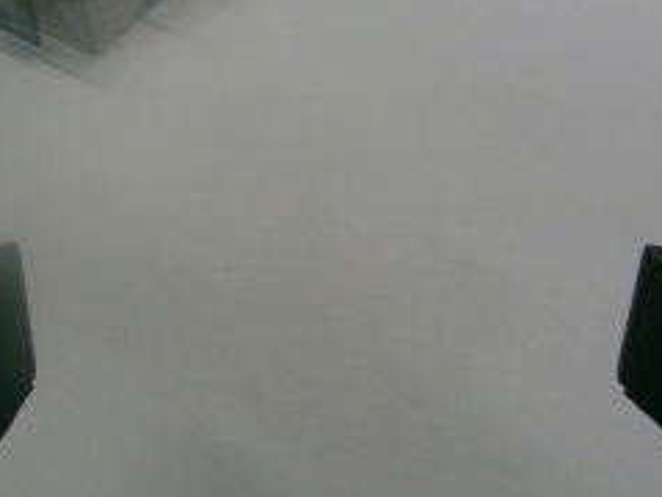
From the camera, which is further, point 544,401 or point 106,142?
point 106,142

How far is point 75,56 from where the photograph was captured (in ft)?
0.875

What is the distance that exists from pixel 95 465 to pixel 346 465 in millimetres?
79

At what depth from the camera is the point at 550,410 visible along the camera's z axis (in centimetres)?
21.0

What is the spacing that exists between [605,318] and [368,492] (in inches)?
4.28

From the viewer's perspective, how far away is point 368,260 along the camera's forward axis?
0.230 meters

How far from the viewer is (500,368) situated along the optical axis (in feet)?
0.705

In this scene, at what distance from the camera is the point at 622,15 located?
317mm

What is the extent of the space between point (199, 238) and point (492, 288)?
11.1 centimetres

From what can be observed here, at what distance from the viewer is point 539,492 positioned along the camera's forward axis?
19.6cm

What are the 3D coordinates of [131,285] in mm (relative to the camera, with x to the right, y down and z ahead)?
(-74, 14, 214)

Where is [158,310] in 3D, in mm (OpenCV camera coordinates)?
(-62, 22, 211)

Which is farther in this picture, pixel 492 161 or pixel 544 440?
pixel 492 161

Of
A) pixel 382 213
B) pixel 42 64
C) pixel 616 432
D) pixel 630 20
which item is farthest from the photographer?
pixel 630 20

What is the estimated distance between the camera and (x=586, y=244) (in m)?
0.245

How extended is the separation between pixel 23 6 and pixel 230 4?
9.8 centimetres

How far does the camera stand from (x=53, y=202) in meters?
0.228

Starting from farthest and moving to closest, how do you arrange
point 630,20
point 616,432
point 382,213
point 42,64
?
1. point 630,20
2. point 42,64
3. point 382,213
4. point 616,432

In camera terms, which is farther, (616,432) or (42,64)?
(42,64)

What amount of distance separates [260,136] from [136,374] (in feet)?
0.369

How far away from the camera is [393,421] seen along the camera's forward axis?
0.662 ft

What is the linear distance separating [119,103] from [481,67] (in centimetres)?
16.8

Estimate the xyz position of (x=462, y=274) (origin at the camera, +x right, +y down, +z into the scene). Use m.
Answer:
(0.048, 0.010, 0.232)
